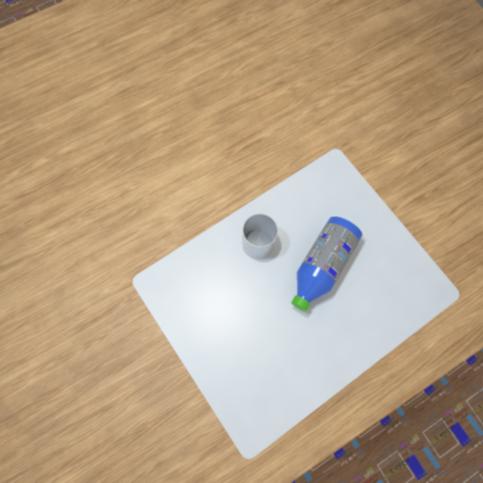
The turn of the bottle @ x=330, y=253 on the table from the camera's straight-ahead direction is 29 degrees.
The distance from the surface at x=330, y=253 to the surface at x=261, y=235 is 138 mm.
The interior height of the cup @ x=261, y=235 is 76 mm.
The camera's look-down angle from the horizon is 73 degrees.
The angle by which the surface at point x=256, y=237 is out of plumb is 90 degrees.
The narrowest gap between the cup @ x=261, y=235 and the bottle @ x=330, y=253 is 57 mm.
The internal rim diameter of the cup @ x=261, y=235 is 57 mm.
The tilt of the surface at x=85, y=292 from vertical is 90 degrees.
